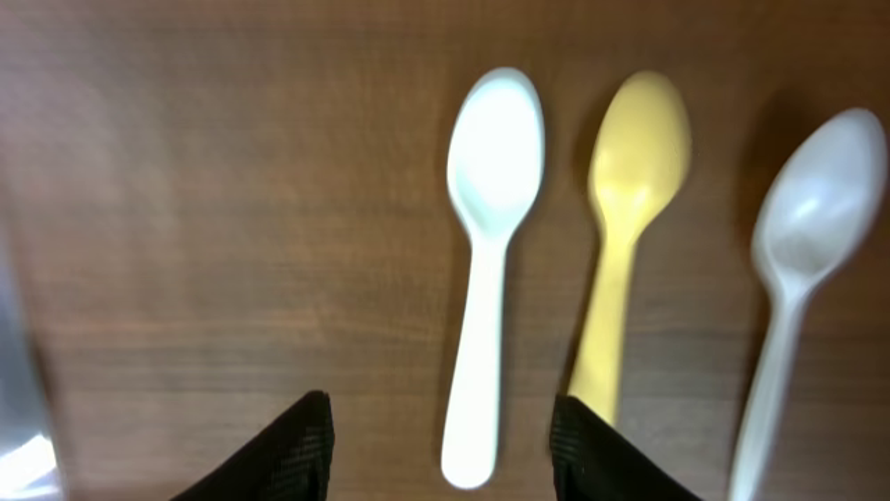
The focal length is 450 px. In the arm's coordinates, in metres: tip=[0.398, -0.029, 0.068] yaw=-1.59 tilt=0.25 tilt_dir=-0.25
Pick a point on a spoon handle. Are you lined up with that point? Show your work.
Spoon handle: at (474, 401)
Spot straight below the gripper: (429, 300)
Gap right in the picture ≈ 0.018 m
Gap up in the picture ≈ -0.039 m
Picture right, in the arm's axes = (cos(yaw), sin(yaw)) = (cos(-1.59), sin(-1.59)) = (-0.019, -1.000)
Picture up, in the arm's axes = (-sin(yaw), cos(yaw)) = (1.000, -0.019)
Move = gap right * picture right + gap up * picture up = 0.018 * (-0.019, -1.000) + (-0.039) * (1.000, -0.019) = (-0.039, -0.017) m
Target = tip + move = (0.398, -0.029) + (-0.039, -0.017) = (0.359, -0.046) m
Length of the move = sqrt((-0.039)^2 + (-0.017)^2) = 0.043 m
Lined up (within 0.02 m)? 0.043 >= 0.02, so no
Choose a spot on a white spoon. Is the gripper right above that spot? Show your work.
White spoon: at (495, 153)
Spot straight below the gripper: (429, 300)
Gap right in the picture ≈ 0.023 m
Gap up in the picture ≈ 0.055 m
Picture right, in the arm's axes = (cos(yaw), sin(yaw)) = (cos(-1.59), sin(-1.59)) = (-0.019, -1.000)
Picture up, in the arm's axes = (-sin(yaw), cos(yaw)) = (1.000, -0.019)
Move = gap right * picture right + gap up * picture up = 0.023 * (-0.019, -1.000) + 0.055 * (1.000, -0.019) = (0.055, -0.024) m
Target = tip + move = (0.398, -0.029) + (0.055, -0.024) = (0.453, -0.053) m
Length of the move = sqrt(0.055^2 + (-0.024)^2) = 0.060 m
Lined up (within 0.02 m)? 0.060 >= 0.02, so no
